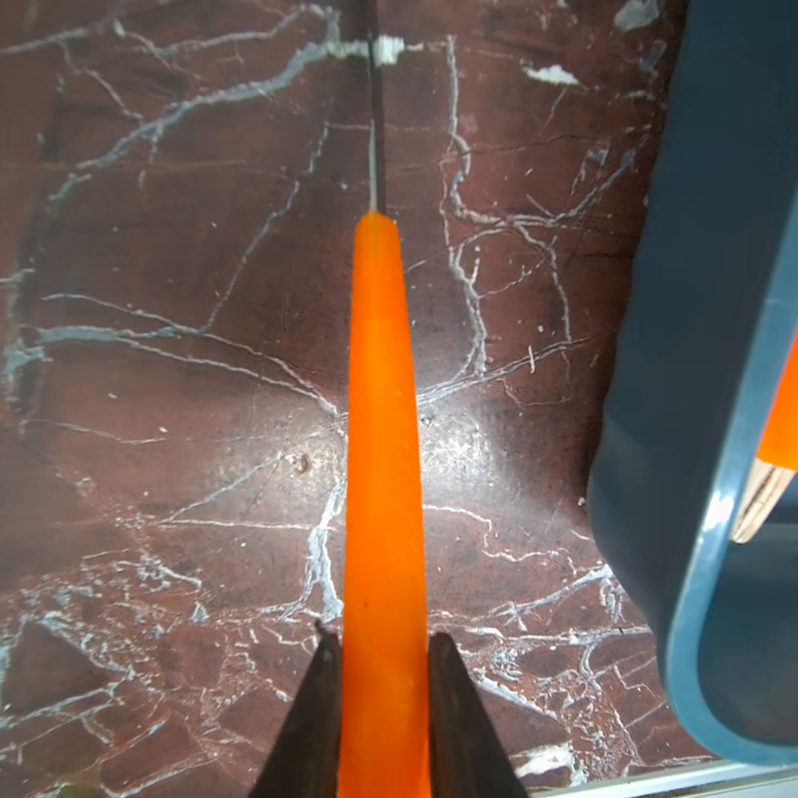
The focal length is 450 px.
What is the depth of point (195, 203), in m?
0.130
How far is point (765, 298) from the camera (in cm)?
8.0
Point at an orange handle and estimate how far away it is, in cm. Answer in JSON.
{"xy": [383, 666], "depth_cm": 8.2}
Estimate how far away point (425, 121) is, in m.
0.130
